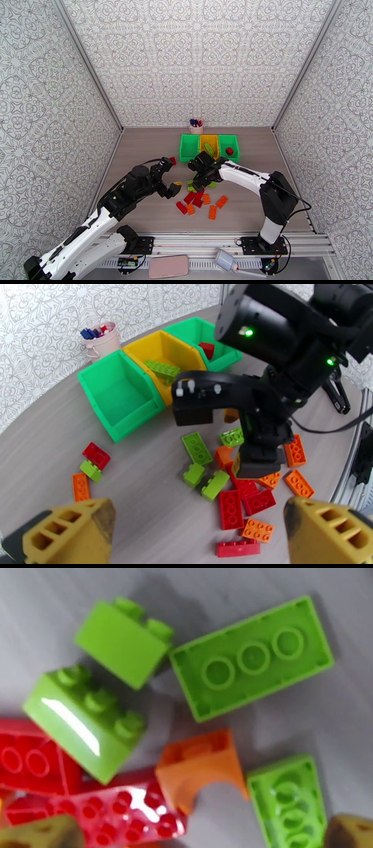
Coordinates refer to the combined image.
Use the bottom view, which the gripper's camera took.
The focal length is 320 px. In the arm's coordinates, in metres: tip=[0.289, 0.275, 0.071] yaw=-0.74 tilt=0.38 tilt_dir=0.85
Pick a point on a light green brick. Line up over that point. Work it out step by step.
Light green brick: at (285, 812)
Going straight down, the gripper lands at: (213, 785)
Offset right in the image ≈ 0.035 m
Offset up in the image ≈ -0.021 m
Image right, in the arm's axes = (cos(yaw), sin(yaw)) = (cos(-0.74), sin(-0.74)) = (0.738, -0.674)
Image up, in the arm's axes = (-sin(yaw), cos(yaw)) = (0.674, 0.738)
Move = offset right * image right + offset up * image up = 0.035 * (0.738, -0.674) + (-0.021) * (0.674, 0.738) = (0.012, -0.039) m
Target = tip + move = (0.289, 0.275) + (0.012, -0.039) = (0.301, 0.236) m
Length of the move = sqrt(0.012^2 + (-0.039)^2) = 0.041 m
Lined up before the move (within 0.02 m)? 0.041 >= 0.02, so no
